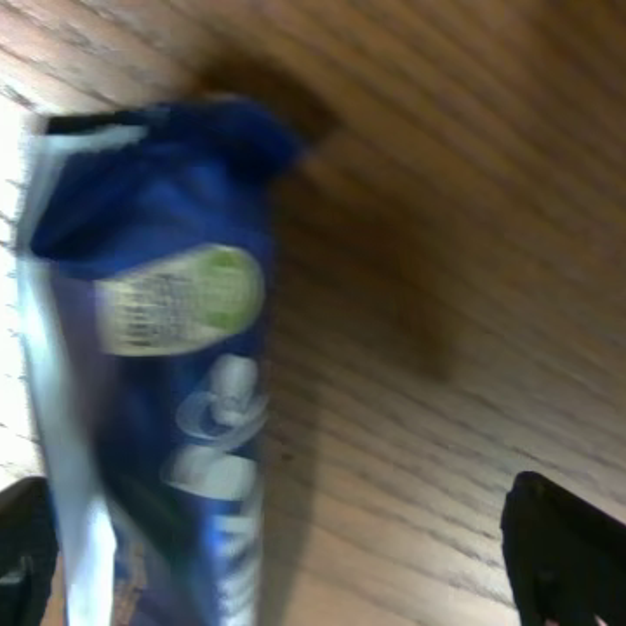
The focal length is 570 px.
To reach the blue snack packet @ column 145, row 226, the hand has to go left.
